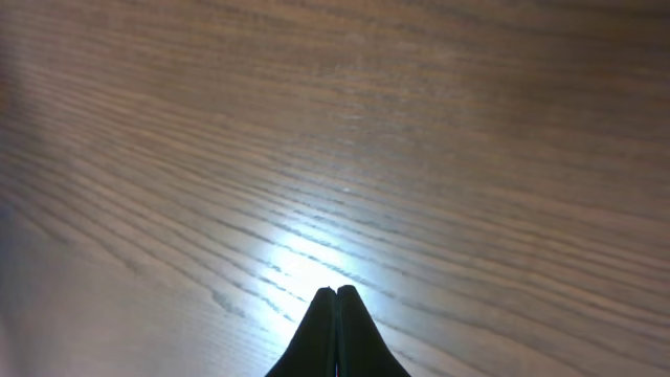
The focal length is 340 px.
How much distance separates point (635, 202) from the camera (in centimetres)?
14.8

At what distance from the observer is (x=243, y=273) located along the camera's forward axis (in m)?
0.226

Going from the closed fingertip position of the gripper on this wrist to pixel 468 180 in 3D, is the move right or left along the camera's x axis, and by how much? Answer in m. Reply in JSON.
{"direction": "right", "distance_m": 0.068}

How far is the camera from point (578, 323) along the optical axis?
164 millimetres

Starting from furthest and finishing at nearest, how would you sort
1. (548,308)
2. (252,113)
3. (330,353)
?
(252,113) > (548,308) > (330,353)

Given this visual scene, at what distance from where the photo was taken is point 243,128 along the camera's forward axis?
0.206 metres

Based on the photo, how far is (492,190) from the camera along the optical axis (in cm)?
16.7

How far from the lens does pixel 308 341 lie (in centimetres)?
6.4

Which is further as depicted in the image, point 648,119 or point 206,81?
point 206,81

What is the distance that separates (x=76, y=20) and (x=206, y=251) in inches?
7.32

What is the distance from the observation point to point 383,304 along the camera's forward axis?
0.196 metres

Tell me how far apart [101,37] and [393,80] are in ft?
0.671

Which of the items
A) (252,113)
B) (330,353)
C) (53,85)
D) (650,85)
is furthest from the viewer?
(53,85)

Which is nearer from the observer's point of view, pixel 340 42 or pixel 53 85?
pixel 340 42

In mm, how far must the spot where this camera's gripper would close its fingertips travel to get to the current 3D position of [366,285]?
107

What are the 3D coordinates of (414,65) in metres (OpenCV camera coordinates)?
(0.041, -0.060, 0.169)

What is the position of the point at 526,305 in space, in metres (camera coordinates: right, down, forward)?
(0.098, 0.060, 0.171)

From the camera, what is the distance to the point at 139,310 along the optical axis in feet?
0.872

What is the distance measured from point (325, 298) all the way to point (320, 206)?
0.117 meters

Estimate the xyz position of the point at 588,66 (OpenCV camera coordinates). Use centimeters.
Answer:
(11.1, -5.2, 14.5)

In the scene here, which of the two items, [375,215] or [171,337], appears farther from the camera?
[171,337]

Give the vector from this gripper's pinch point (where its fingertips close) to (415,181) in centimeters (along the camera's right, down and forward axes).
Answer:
(4.4, -3.8, 8.4)

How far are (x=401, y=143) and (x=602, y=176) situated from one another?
9.1 cm

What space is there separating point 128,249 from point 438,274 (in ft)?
0.741

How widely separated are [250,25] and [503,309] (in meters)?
0.207

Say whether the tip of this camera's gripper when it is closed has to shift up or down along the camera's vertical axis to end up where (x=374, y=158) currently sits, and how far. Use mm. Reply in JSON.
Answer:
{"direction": "up", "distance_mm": 50}

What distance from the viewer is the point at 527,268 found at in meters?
0.168
